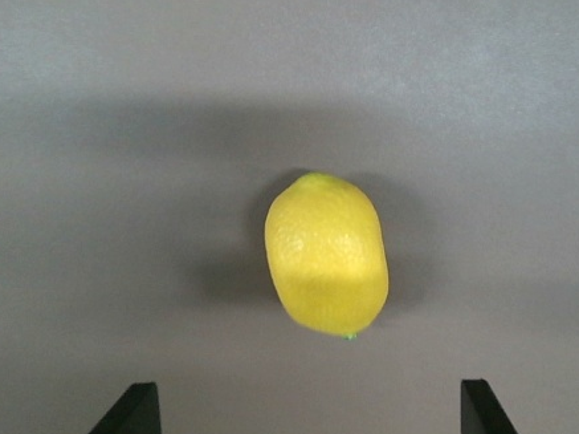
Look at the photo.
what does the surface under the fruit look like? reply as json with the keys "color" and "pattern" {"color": "grey", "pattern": "plain"}
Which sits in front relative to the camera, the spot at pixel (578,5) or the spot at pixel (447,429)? The spot at pixel (578,5).
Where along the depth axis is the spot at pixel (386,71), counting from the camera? Around 272mm.
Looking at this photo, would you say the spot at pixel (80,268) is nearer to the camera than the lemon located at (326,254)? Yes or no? No.
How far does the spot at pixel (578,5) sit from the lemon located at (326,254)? Around 185mm.
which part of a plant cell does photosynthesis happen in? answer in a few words the chloroplasts
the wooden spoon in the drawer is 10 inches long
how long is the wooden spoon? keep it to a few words 10 inches
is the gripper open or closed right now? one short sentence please the gripper is open, with its two fingers spread apart.
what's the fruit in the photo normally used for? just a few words flavoring food and drinks
